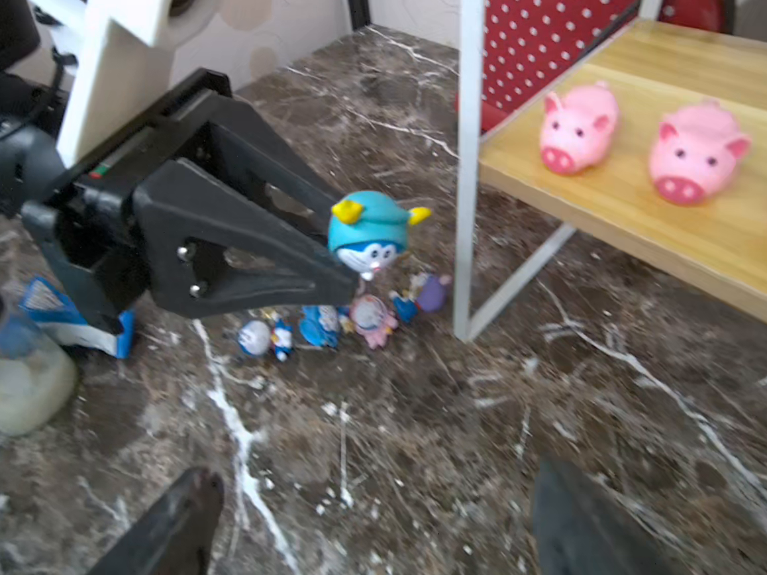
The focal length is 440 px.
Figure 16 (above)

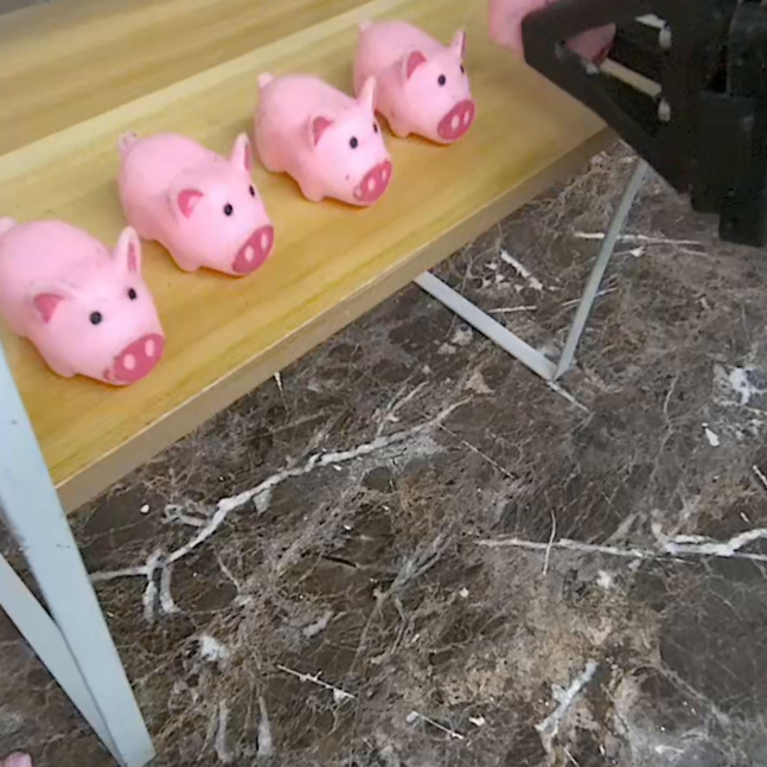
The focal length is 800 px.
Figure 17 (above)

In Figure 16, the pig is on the right.
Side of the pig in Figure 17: left.
